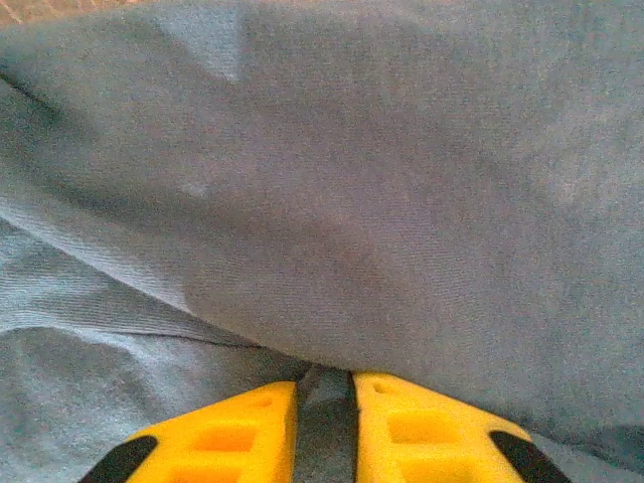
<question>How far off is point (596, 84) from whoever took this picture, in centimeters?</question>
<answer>Approx. 8.9 cm</answer>
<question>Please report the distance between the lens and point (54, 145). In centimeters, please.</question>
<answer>Approx. 8.8 cm</answer>
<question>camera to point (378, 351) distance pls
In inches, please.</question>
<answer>Approx. 3.7 in</answer>
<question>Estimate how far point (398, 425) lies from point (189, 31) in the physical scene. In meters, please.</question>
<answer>Approx. 0.090 m</answer>
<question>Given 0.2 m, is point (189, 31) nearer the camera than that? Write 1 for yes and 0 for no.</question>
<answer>1</answer>
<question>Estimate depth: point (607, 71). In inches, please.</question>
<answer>Approx. 3.5 in</answer>
